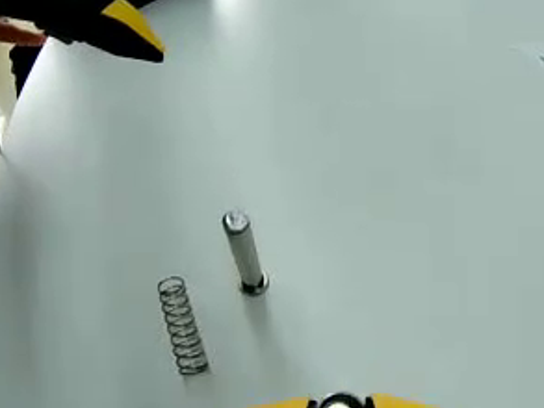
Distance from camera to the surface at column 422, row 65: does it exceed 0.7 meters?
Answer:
No.
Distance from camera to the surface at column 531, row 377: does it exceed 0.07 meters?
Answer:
Yes.
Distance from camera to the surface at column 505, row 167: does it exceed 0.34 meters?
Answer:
No.
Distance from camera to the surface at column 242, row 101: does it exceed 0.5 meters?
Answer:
No.
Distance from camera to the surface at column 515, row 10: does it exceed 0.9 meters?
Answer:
No.
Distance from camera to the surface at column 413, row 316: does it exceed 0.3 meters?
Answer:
No.
